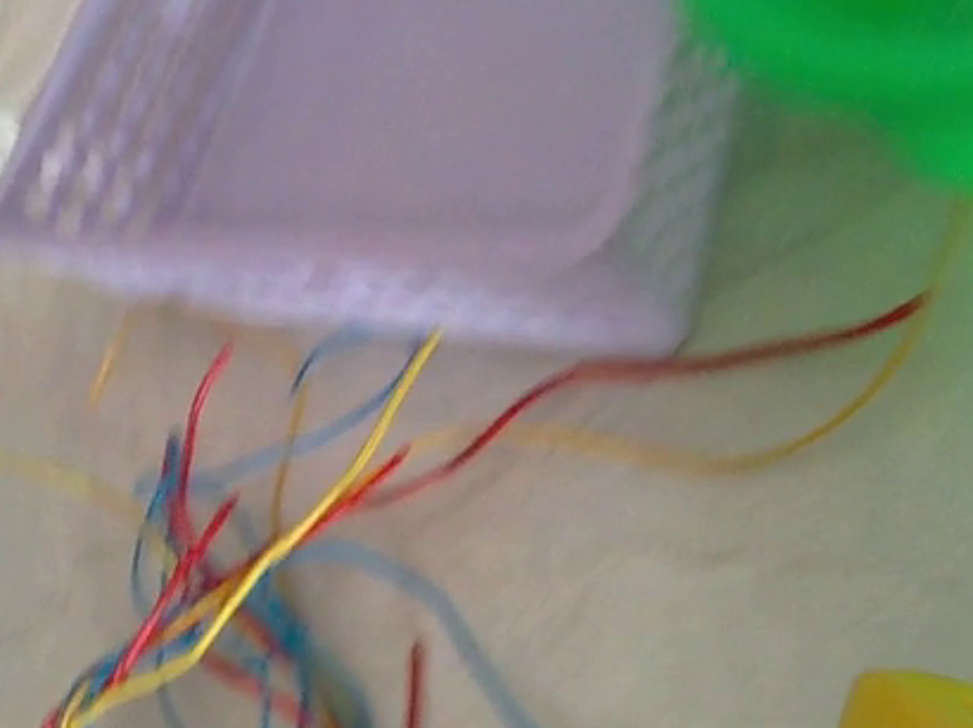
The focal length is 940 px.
**Question:** Is 700mm of forward travel enough to carry the fingertips beyond the point where they line up with the purple basket at 366,62?
**Answer:** yes

**Question:** Is the distance from the gripper's pointing line to the purple basket at 366,62 at most 40mm?
**Answer:** yes

